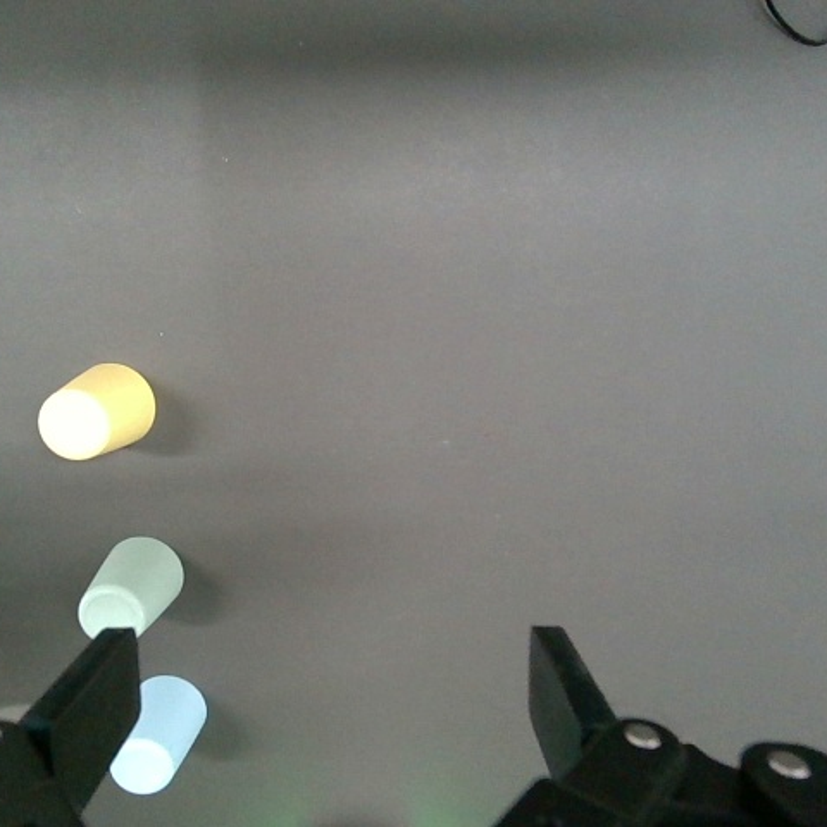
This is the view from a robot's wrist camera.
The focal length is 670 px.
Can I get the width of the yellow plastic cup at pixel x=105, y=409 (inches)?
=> 2.7 in
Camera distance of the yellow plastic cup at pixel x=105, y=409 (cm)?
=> 52.4 cm
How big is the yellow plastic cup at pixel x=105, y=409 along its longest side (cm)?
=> 10.2 cm
